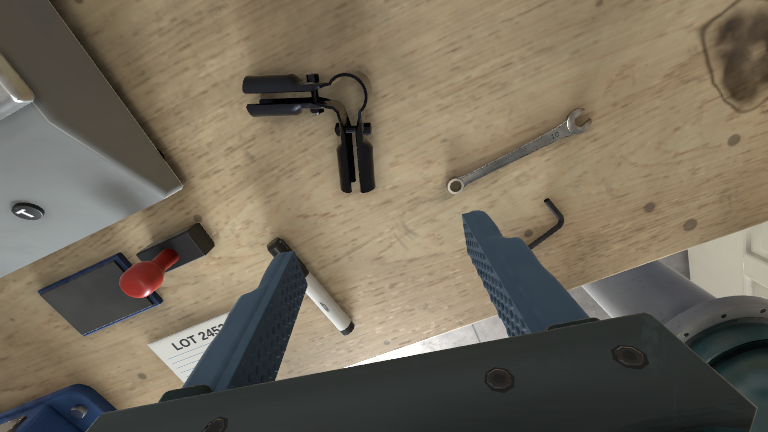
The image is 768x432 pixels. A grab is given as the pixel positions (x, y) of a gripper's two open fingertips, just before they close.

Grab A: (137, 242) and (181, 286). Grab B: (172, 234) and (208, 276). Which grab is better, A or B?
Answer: A

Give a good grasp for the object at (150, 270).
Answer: [[137, 245], [173, 287]]

